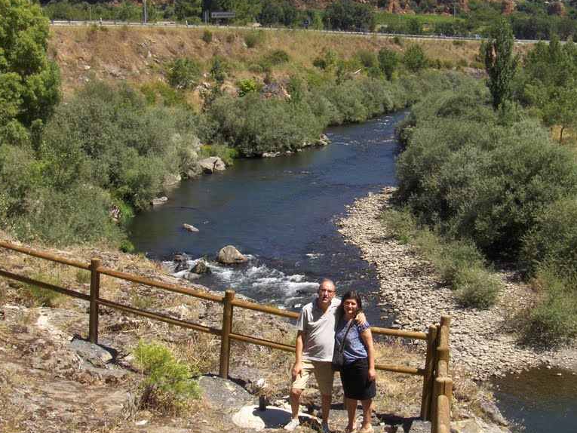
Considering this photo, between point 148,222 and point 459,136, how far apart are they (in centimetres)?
1488

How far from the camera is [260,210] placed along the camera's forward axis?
32471 millimetres

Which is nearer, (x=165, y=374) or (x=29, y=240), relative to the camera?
(x=165, y=374)

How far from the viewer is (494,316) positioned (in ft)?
66.2

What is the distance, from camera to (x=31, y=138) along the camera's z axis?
2845cm

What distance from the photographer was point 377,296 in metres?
22.3

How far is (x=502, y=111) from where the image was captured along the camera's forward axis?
1499 inches

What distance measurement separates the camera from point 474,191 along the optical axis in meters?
26.4

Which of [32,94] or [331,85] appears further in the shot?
[331,85]

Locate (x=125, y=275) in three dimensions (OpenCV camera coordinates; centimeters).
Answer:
(-212, 77, 911)

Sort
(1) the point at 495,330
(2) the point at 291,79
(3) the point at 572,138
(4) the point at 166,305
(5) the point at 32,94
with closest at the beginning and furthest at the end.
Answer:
(4) the point at 166,305 < (1) the point at 495,330 < (5) the point at 32,94 < (3) the point at 572,138 < (2) the point at 291,79

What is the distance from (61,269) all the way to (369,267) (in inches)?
505

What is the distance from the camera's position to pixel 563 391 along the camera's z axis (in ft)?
52.7

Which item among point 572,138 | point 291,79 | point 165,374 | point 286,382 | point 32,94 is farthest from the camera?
point 291,79

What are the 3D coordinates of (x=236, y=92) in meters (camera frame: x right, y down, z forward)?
(-4.28, -10.23, 57.50)

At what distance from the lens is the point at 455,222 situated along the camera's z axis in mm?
26530

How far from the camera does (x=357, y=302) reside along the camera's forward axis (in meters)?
7.24

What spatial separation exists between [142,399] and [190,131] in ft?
125

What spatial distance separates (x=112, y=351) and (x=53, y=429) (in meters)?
3.55

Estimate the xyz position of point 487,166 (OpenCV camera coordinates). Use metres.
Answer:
(7.76, -1.96, 26.71)

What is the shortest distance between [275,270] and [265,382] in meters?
14.9

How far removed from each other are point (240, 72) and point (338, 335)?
5581 centimetres

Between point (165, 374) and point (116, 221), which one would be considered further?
point (116, 221)
